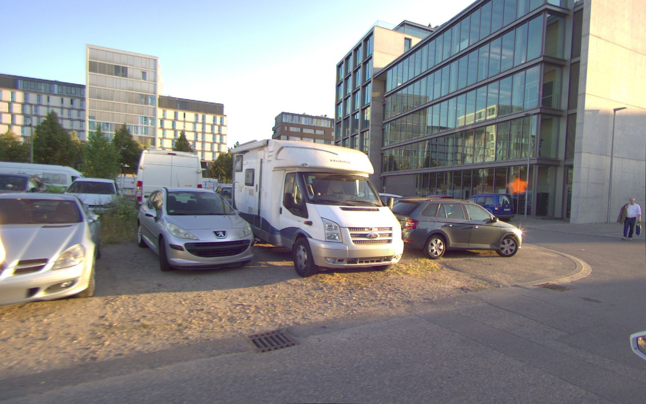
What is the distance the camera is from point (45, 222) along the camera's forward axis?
4.76 metres

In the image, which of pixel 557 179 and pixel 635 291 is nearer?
pixel 635 291

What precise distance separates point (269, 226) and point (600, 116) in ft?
80.0

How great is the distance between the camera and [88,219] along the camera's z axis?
5.46 metres

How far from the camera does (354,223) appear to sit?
5.72m

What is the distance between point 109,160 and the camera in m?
34.8

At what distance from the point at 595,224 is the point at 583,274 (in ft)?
50.3

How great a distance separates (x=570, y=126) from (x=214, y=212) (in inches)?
1050

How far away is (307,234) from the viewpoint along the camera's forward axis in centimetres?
594

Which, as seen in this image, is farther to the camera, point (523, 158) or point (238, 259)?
point (523, 158)

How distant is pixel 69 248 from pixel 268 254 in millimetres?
3994

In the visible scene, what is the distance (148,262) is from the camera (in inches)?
251

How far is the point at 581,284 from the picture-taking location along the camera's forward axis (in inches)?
246

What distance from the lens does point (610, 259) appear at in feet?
29.8

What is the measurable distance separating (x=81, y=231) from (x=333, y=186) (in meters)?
4.86

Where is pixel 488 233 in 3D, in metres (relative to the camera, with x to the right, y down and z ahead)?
(4.38, 0.75, 8.93)

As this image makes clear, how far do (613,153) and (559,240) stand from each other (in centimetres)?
1451

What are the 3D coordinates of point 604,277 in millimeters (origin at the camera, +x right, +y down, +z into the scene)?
(5843, 1465, 6932)

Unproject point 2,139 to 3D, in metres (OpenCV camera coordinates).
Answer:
(-59.39, -11.54, 60.95)

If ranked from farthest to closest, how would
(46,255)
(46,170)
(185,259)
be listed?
(46,170)
(185,259)
(46,255)

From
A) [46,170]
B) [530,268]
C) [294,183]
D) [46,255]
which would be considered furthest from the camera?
[46,170]

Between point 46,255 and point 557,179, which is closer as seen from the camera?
point 46,255

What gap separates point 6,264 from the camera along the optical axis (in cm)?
365
